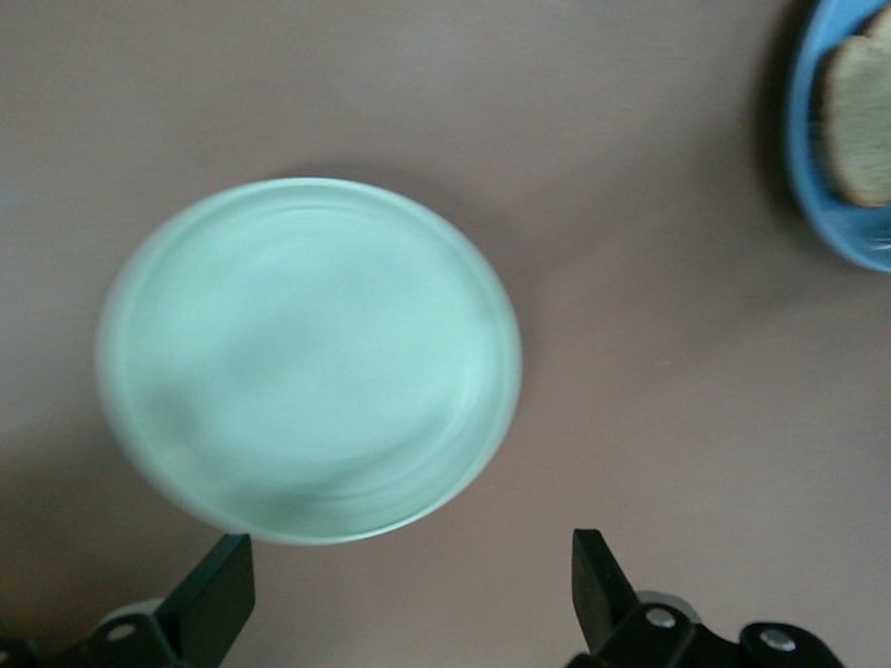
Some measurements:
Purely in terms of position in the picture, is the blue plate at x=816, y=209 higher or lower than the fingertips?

In the picture, the blue plate at x=816, y=209 appears higher than the fingertips.

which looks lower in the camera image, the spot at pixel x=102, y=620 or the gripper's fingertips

In the camera image, the spot at pixel x=102, y=620 appears lower than the gripper's fingertips.

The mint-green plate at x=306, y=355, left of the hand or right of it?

Looks like left.

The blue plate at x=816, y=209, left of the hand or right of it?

Looks like right.

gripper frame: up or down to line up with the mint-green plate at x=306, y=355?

Move up.

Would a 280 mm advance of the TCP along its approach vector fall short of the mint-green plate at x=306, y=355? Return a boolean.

False

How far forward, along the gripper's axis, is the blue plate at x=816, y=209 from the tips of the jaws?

Looks like 135 mm.

